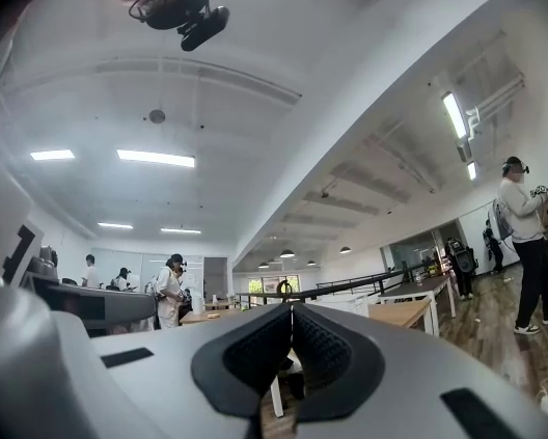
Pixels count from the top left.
Question: How far away from the viewer does the spot at pixel x=411, y=294 sit?
[a] 2.0 m
[b] 1.4 m
[c] 2.8 m
Answer: [b] 1.4 m

Question: How far is the spot at pixel x=325, y=86 located from the spot at pixel x=235, y=125?
[a] 0.9 m
[b] 1.7 m
Answer: [b] 1.7 m

Question: whats closer to the camera the spot at pixel x=325, y=86 or the spot at pixel x=218, y=314
[a] the spot at pixel x=218, y=314
[b] the spot at pixel x=325, y=86
Answer: [b] the spot at pixel x=325, y=86

Question: If I'm looking through this camera, how far away is the spot at pixel x=389, y=204?
[a] 4.0 m
[b] 5.7 m
[c] 2.7 m
Answer: [b] 5.7 m

Question: please estimate depth for the spot at pixel x=235, y=125
[a] 2.6 m
[b] 5.1 m
Answer: [a] 2.6 m

Question: Depth reading at the spot at pixel x=147, y=227?
[a] 3.1 m
[b] 9.1 m
[c] 5.3 m
Answer: [c] 5.3 m

Question: What is the distance between the camera and the spot at pixel x=218, y=263?
[a] 10.9 m
[b] 5.8 m
[c] 3.1 m
Answer: [b] 5.8 m

